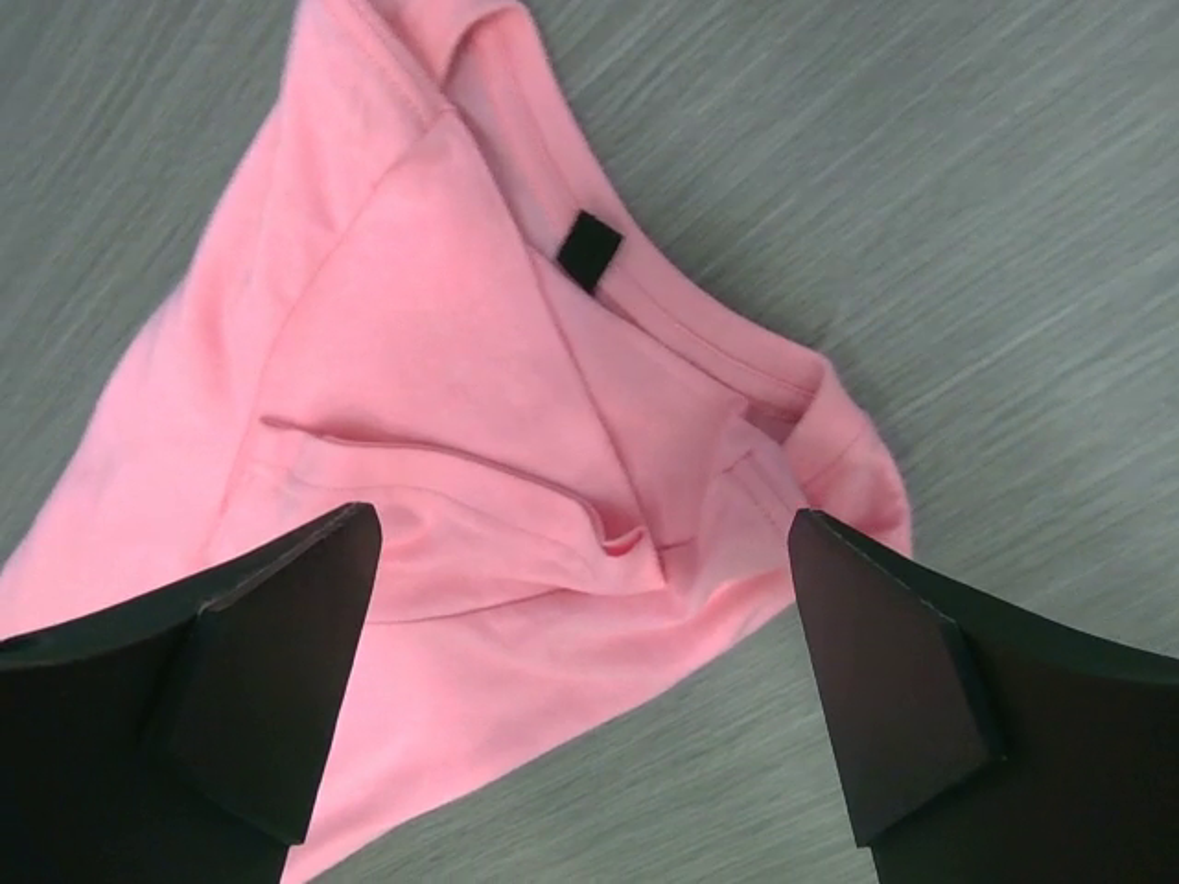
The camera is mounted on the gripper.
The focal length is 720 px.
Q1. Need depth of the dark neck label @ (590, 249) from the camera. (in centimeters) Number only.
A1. 21.8

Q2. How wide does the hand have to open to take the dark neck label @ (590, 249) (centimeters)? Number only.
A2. 1.6

